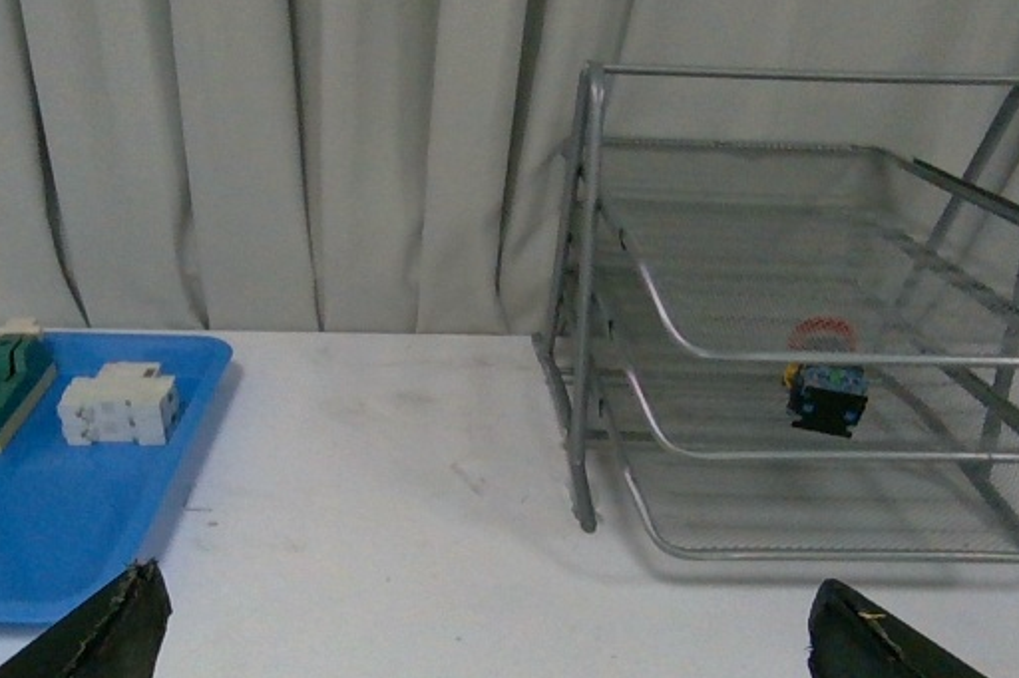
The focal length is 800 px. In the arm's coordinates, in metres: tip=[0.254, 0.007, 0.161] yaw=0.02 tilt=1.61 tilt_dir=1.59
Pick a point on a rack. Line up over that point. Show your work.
Rack: at (584, 315)
Spot straight below the gripper: below the picture
Error right in the picture ≈ 0.109 m
Error up in the picture ≈ 0.387 m
Picture right, in the arm's axes = (cos(yaw), sin(yaw)) = (cos(0.02), sin(0.02)) = (1.000, 0.020)
Picture up, in the arm's axes = (-sin(yaw), cos(yaw)) = (-0.020, 1.000)
Move = error right * picture right + error up * picture up = 0.109 * (1.000, 0.020) + 0.387 * (-0.020, 1.000) = (0.101, 0.389) m
Goal = tip + move = (0.254, 0.007) + (0.101, 0.389) = (0.355, 0.396) m
Distance to move = sqrt(0.101^2 + 0.389^2) = 0.402 m
Already lined up (within 0.02 m)? 0.402 >= 0.02, so no
